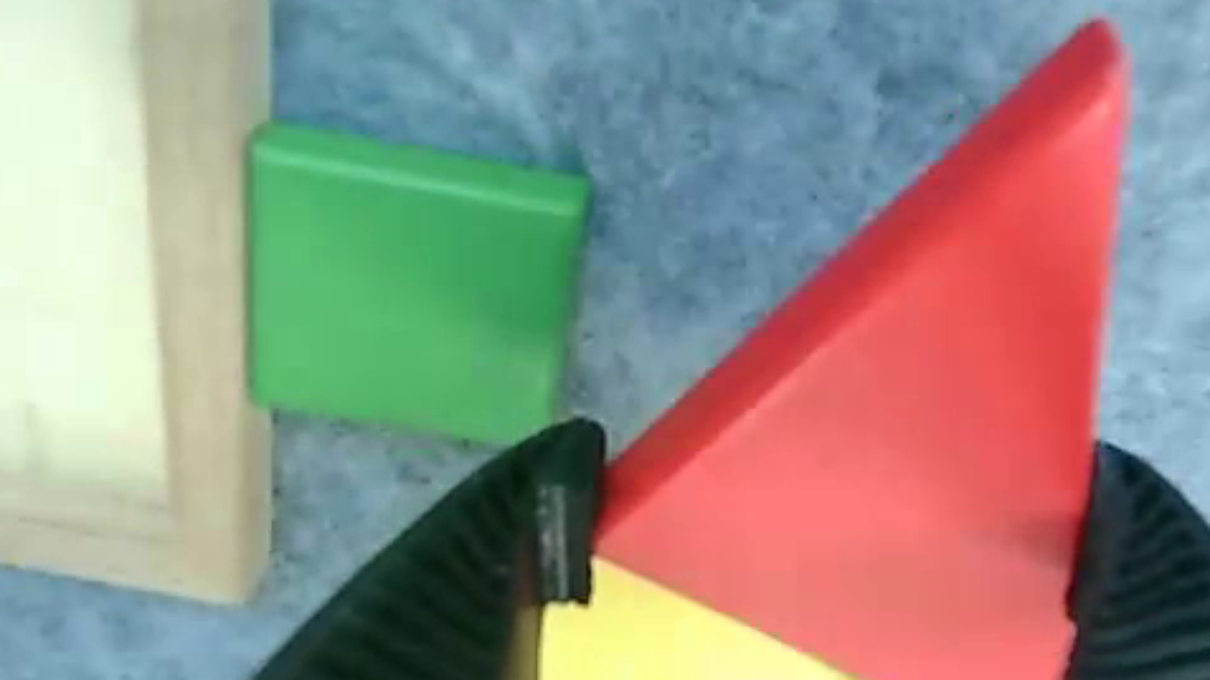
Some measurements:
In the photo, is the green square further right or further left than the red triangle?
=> left
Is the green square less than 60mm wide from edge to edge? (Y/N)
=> Y
